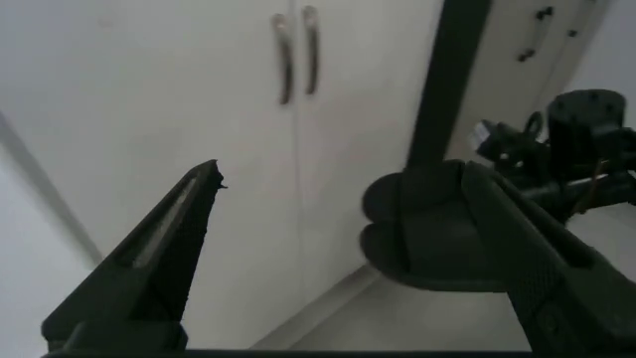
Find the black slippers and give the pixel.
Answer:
(436, 229)

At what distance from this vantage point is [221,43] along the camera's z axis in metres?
0.210

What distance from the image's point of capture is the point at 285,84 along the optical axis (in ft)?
0.832

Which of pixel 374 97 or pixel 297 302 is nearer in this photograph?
pixel 374 97

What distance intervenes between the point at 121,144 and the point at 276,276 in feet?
0.732

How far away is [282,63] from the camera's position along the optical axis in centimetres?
24.4

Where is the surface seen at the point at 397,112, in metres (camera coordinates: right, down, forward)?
(0.101, -0.087, 0.393)

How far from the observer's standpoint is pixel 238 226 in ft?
0.926

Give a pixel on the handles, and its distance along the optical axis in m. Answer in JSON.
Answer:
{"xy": [313, 56], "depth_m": 0.263}

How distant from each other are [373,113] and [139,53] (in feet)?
0.789

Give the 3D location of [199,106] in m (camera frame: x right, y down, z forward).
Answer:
(-0.076, -0.051, 0.212)

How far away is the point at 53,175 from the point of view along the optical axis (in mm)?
170

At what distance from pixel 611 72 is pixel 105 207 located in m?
1.435

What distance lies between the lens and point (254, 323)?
1.222 ft

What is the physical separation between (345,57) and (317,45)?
0.038 meters

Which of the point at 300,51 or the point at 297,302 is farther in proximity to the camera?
the point at 297,302

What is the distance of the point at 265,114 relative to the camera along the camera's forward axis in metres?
0.252

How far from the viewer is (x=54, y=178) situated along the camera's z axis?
0.562ft

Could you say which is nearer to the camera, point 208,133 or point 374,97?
point 208,133
